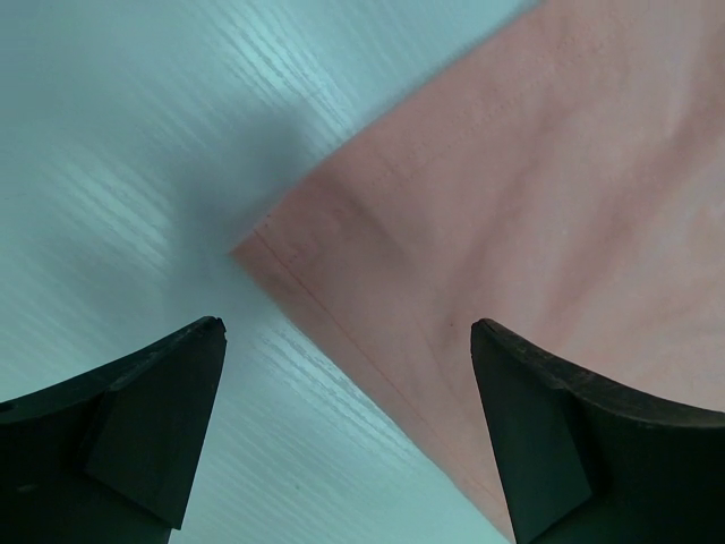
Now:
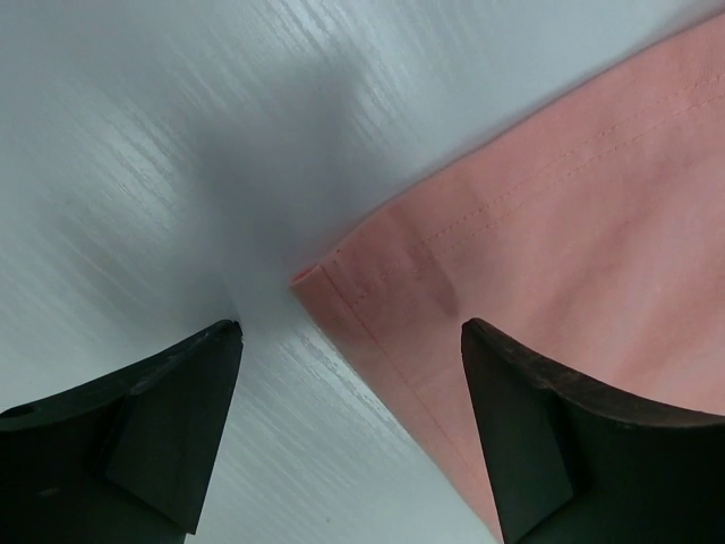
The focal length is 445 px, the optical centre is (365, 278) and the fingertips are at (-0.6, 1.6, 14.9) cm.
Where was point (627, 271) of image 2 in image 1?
[531, 216]
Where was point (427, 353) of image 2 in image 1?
[362, 306]
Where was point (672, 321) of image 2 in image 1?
[580, 258]
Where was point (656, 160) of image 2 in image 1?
[537, 115]
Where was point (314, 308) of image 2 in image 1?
[252, 269]
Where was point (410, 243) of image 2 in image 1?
[332, 206]
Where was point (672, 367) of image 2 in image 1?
[589, 301]
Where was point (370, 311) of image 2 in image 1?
[304, 270]
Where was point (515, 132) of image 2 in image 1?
[412, 100]
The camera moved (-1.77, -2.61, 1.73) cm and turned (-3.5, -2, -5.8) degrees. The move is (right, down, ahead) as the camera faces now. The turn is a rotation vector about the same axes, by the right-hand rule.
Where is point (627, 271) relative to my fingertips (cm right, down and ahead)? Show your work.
Match in image 1: (531, 216)
Lens distortion: small
Without the rotation = (531, 216) rotated by (3.5, 2, 5.8) degrees = (558, 205)
Shift in x = 558 - 627 = -69 px
Pixels from centre = 558 - 365 = 193 px
Depth = (focal length * move right - pixels from centre * move ahead) / shift = (445 * (-1.77) - 193 * 1.73) / (-69) = (-787.65 - 333.89) / (-69) = -1121.54 / (-69) = 16.3 cm
Right of the camera = (x - centre x) * depth / focal length = (627 - 365) * 16.3 / 445 = 9.6 cm
Down from the camera = (y - centre y) * depth / focal length = (271 - 278) * 16.3 / 445 = -0.3 cm
From the fingertips = (right, down, depth) - fingertips = (9.6, -0.3, 16.3) - (-0.6, 1.6, 14.9) = (10.2, -1.9, 1.4) cm
Between the fingers? no
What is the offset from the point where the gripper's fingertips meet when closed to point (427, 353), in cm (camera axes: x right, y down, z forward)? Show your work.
Match in image 1: (362, 306)
Lens distortion: small
Without the rotation = (362, 306) rotated by (3.5, 2, 5.8) degrees = (376, 279)
Shift in y = 279 - 353 = -74 px
Pixels from centre = 279 - 278 = 1 px
Depth = (focal length * move down - pixels from centre * move ahead) / shift = (445 * (-2.61) - 1 * 1.73) / (-74) = (-1161.45 - 1.73) / (-74) = -1163.18 / (-74) = 15.7 cm
Right of the camera = (x - centre x) * depth / focal length = (427 - 365) * 15.7 / 445 = 2.2 cm
Down from the camera = (y - centre y) * depth / focal length = (353 - 278) * 15.7 / 445 = 2.6 cm
From the fingertips = (right, down, depth) - fingertips = (2.2, 2.6, 15.7) - (-0.6, 1.6, 14.9) = (2.8, 1.0, 0.8) cm
Between the fingers? maybe
